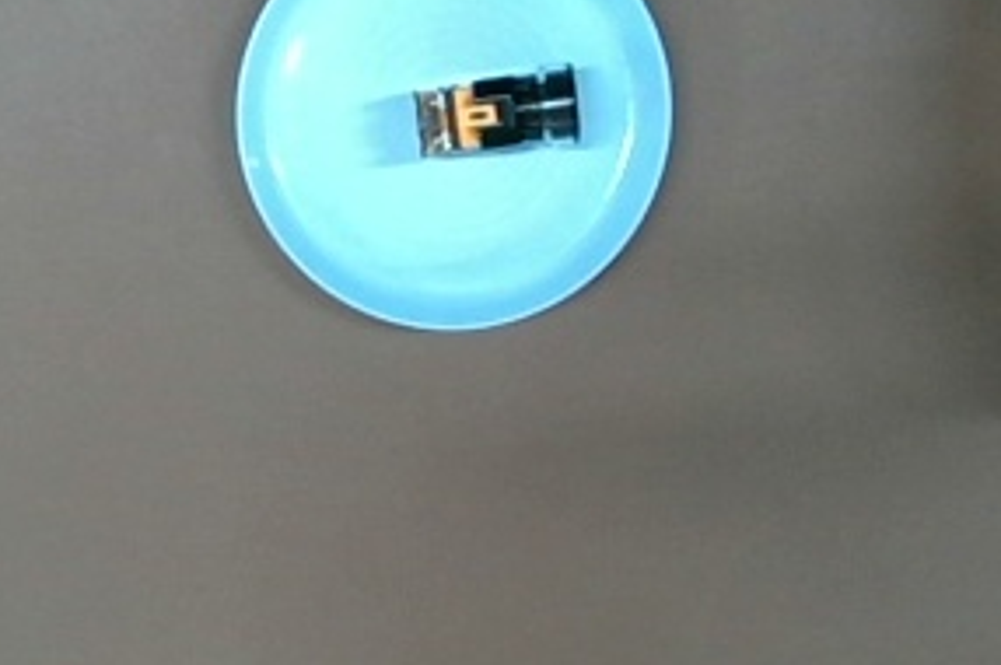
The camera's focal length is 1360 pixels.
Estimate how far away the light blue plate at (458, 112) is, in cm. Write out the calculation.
True span ≈ 18.4 cm
Endpoints: (239, 112), (670, 112)
Apparent span = 670 - 239 = 431 px
Depth = focal length · true span / apparent span = 1360 · 18.4 / 431 = 58.1 cm
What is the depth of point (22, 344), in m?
0.621
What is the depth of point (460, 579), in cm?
62.7
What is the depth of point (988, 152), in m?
0.588
